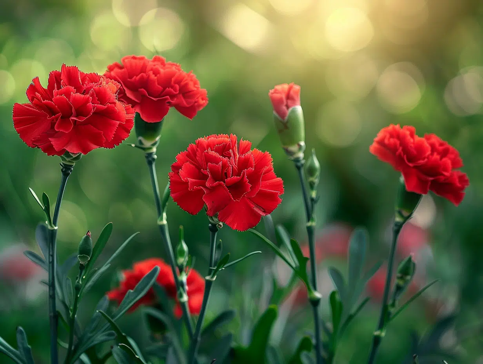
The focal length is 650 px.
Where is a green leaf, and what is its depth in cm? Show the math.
Pixel: (356, 259)
Opposite edges: (349, 310), (360, 228)
Span in pixels = √((360 - 349)² + (310 - 228)²) = 83 px
Actual span ≈ 5.3 cm
Distance = focal length × actual span / span in pixels = 650 × 5.3 / 83 = 41.5 cm
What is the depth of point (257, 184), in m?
0.313
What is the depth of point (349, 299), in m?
0.406
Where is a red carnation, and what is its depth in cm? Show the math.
Pixel: (72, 113)
Opposite edges: (13, 115), (133, 111)
Span in pixels = √((133 - 13)² + (115 - 111)²) = 120 px
Actual span ≈ 5.7 cm
Distance = focal length × actual span / span in pixels = 650 × 5.7 / 120 = 30.9 cm
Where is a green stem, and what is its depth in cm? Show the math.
Pixel: (166, 239)
Opposite edges: (146, 153), (191, 337)
Span in pixels = √((191 - 146)² + (337 - 153)²) = 189 px
Actual span ≈ 10.3 cm
Distance = focal length × actual span / span in pixels = 650 × 10.3 / 189 = 35.4 cm
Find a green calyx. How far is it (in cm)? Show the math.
Pixel: (291, 132)
Opposite edges: (289, 108), (295, 158)
Span in pixels = √((295 - 289)² + (158 - 108)²) = 50 px
Actual span ≈ 2.8 cm
Distance = focal length × actual span / span in pixels = 650 × 2.8 / 50 = 36.4 cm
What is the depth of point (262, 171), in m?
0.314
